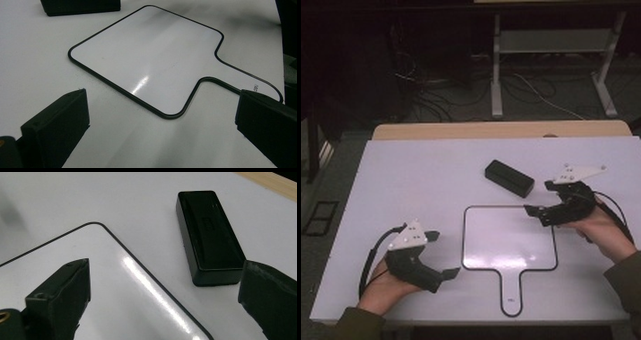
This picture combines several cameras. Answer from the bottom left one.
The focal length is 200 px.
Prompt: How far is the black rectangular block at pixel (208, 236) located from pixel (264, 280)?
A: 8.3 cm B: 5.4 cm C: 3.5 cm D: 12.9 cm
Response: D

Prompt: Please report how much more distance separates the camera from the black rectangular block at pixel (208, 236) than from pixel (264, 280).
A: 92.0 cm B: 12.4 cm C: 24.2 cm D: 47.2 cm
Response: B

Prompt: Where along the depth axis is pixel (104, 273), counting from the camera?
A: 64.5 cm B: 20.4 cm C: 36.2 cm
Response: B

